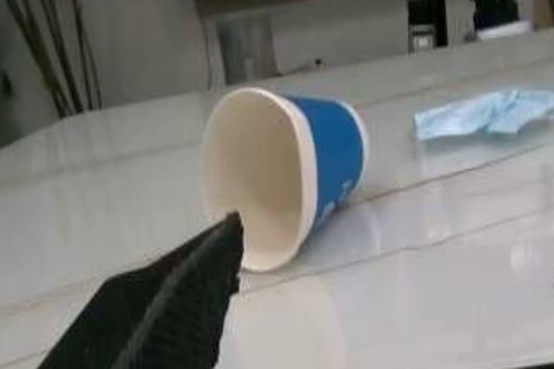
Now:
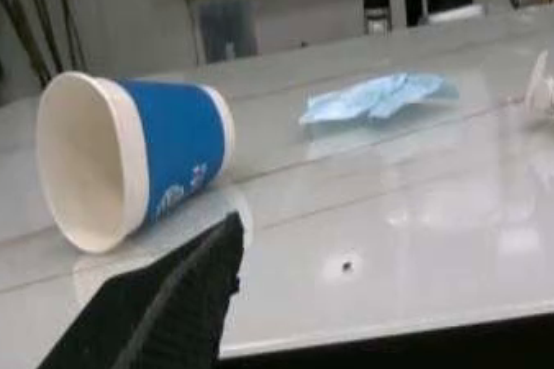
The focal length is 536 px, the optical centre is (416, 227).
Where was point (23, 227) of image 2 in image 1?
[154, 245]
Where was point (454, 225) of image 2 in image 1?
out of view
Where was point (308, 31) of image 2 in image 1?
[322, 48]
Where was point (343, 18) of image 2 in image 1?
[357, 35]
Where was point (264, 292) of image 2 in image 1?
[474, 308]
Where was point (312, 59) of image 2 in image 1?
[376, 75]
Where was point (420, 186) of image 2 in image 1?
out of view
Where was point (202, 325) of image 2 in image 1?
on the gripper
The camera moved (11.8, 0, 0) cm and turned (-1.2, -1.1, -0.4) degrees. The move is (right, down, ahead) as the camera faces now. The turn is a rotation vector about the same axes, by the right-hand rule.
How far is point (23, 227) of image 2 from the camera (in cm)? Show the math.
Match in image 1: (154, 245)
Lens distortion: small
Corrected for the turn = (154, 245) rotated by (1.2, 1.1, 0.4) degrees = (167, 232)
Shift in x = 167 - 23 = 144 px
Pixels from centre = 167 - 416 = -249 px
Depth = (focal length * move right - pixels from centre * move ahead) / shift = (536 * 11.8 - (-249) * 0) / 144 = (6324.8 - 0) / 144 = 6324.8 / 144 = 43.9 cm
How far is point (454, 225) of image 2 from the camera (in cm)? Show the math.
Match in image 1: out of view, so can't triangulate
Estimated depth: about 31.3 cm
